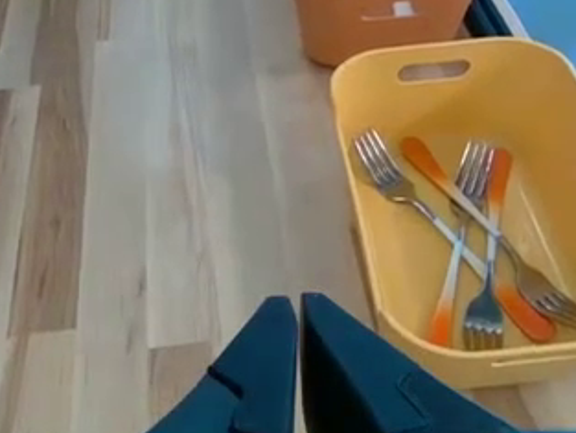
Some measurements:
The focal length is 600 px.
- distance from camera to the yellow bin at x=503, y=218: 40 cm.
